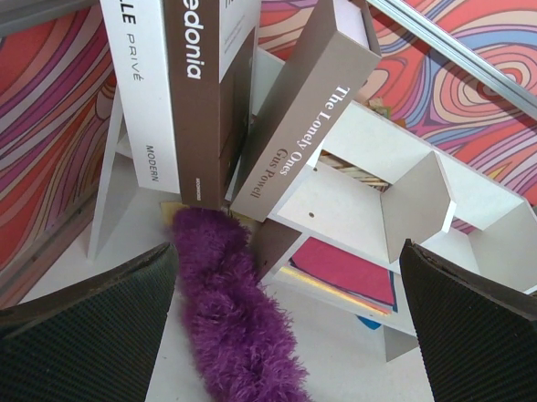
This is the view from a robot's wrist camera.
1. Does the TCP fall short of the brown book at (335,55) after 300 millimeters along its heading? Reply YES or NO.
NO
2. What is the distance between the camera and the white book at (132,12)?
246 millimeters
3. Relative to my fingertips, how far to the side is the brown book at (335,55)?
Right: 35 millimeters
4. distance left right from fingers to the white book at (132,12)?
Left: 108 millimeters
